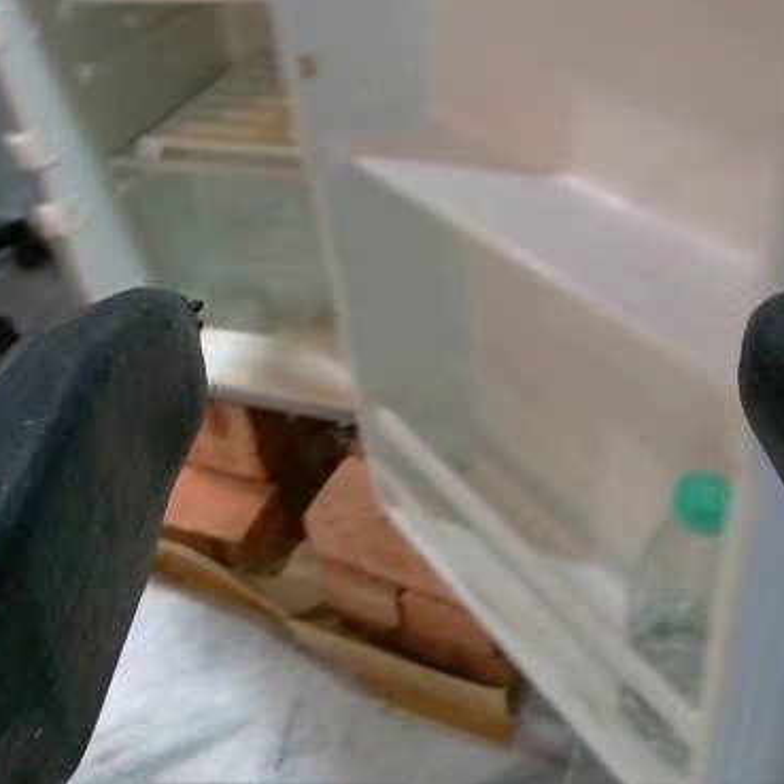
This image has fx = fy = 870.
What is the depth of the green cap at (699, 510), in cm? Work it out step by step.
Actual span ≈ 3.1 cm
Edge pixels: (695, 533), (706, 472)
Span in the image = √((706 - 695)² + (533 - 472)²) = 62 px
Distance from the camera = focal length · actual span / span in the image = 870 · 3.1 / 62 = 43.5 cm
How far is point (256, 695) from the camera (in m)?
0.909
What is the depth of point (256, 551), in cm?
101.7
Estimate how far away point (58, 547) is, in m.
0.065
